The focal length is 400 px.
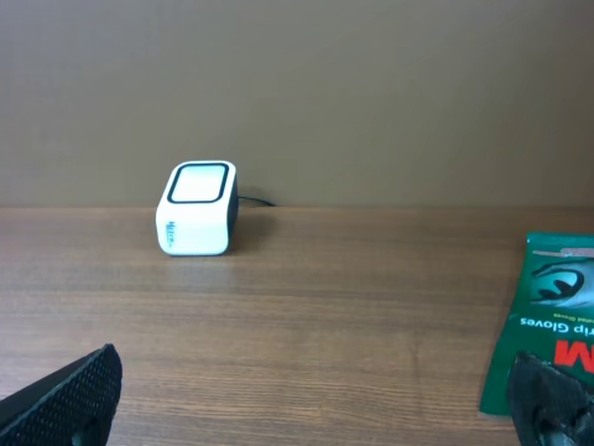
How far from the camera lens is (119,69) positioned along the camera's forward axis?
576mm

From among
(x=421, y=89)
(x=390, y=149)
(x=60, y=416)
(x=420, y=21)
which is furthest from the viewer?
(x=390, y=149)

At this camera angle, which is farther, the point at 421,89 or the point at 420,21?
the point at 421,89

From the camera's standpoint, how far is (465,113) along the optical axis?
21.92 inches

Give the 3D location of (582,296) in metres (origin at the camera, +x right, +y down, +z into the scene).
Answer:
(0.271, 0.070, 0.367)

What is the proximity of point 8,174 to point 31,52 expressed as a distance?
210mm

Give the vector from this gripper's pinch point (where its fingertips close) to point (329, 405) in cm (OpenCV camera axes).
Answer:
(2.1, 10.4, 20.9)

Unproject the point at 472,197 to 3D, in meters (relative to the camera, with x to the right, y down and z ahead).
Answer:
(0.274, -0.040, 0.614)

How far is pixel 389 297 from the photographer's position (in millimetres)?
420

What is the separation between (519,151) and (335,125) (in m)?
0.273

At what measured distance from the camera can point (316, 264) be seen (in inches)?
19.23

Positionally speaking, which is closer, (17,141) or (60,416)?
(60,416)

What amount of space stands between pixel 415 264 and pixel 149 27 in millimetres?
468

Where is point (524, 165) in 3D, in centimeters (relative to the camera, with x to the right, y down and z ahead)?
(34.0, -8.6, 58.3)

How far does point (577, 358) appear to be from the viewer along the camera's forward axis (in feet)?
0.997

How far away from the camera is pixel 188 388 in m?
0.328

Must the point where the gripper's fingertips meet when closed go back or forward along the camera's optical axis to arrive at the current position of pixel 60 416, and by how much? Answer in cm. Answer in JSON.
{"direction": "back", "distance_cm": 1.9}

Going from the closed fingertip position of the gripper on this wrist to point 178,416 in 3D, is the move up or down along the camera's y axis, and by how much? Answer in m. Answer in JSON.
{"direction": "down", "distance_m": 0.111}

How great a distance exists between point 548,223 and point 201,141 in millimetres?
523

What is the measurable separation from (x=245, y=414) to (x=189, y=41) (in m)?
0.474

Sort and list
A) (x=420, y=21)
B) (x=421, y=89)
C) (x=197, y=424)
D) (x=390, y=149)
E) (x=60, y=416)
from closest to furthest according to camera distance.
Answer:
1. (x=60, y=416)
2. (x=197, y=424)
3. (x=420, y=21)
4. (x=421, y=89)
5. (x=390, y=149)

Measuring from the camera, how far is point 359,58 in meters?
0.537

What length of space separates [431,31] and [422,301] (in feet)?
1.145

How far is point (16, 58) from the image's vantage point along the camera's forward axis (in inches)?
22.97

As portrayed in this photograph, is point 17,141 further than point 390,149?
Yes

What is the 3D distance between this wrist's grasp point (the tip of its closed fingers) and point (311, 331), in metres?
0.294

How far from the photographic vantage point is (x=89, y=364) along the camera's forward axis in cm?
8.5
